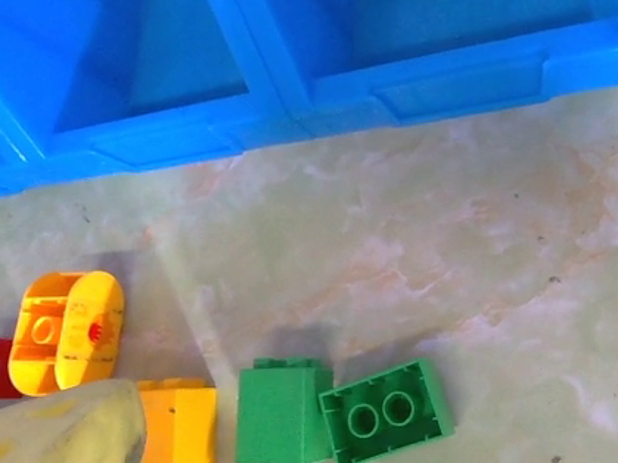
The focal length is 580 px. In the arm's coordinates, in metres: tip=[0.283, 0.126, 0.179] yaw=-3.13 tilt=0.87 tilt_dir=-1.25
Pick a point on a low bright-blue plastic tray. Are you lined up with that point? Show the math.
Low bright-blue plastic tray: at (456, 80)
Where the gripper would land, going straight down: (520, 402)
Offset right in the picture ~ -0.006 m
Offset up in the picture ~ 0.126 m
Picture right, in the arm's axes = (cos(yaw), sin(yaw)) = (cos(-3.13), sin(-3.13)) = (-1.000, -0.012)
Picture up, in the arm's axes = (-sin(yaw), cos(yaw)) = (0.012, -1.000)
Move = offset right * picture right + offset up * picture up = -0.006 * (-1.000, -0.012) + 0.126 * (0.012, -1.000) = (0.008, -0.126) m
New position = tip + move = (0.283, 0.126) + (0.008, -0.126) = (0.291, 0.000) m
Distance to move = sqrt(0.008**2 + (-0.126)**2) = 0.126 m
Lined up (within 0.02 m)? 0.126 >= 0.02, so no
